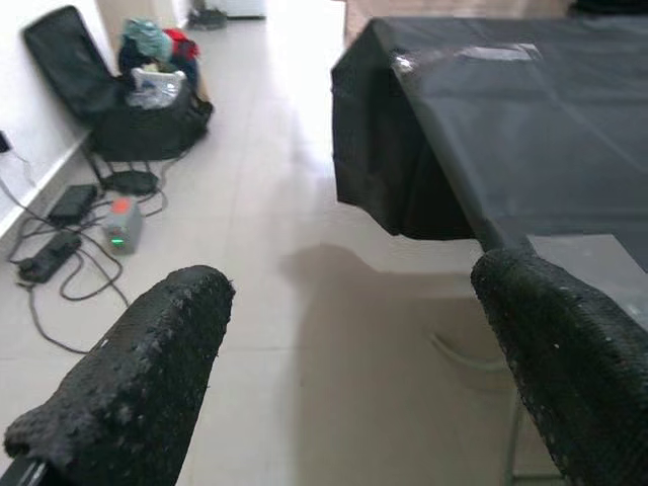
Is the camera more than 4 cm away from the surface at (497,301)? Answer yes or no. yes
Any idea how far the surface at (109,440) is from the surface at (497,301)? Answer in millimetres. Somewhere around 77 mm.
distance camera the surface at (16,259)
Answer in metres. Close to 1.158 m.
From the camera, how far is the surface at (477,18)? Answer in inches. I'd say 25.1 in.
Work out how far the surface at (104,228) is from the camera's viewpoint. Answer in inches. Approximately 44.5 in.
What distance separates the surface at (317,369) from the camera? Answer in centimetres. 91.9 cm, roughly.
